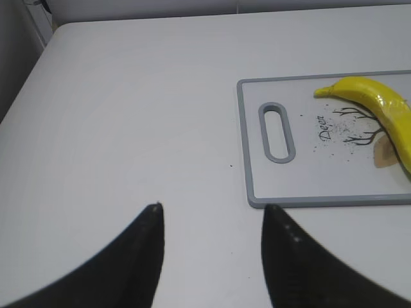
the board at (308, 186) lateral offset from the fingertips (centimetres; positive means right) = +12
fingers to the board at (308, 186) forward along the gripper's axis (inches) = 9
